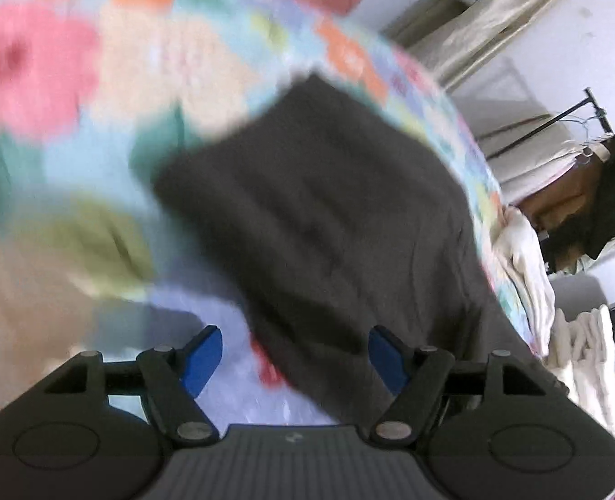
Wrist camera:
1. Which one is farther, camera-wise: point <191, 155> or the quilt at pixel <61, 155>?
point <191, 155>
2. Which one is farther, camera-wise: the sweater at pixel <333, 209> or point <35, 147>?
the sweater at pixel <333, 209>
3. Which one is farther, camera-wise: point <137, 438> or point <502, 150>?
point <502, 150>
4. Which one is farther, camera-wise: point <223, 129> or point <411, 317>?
point <411, 317>
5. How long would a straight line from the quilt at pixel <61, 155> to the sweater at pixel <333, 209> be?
6.9 inches
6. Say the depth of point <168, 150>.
7.2 inches
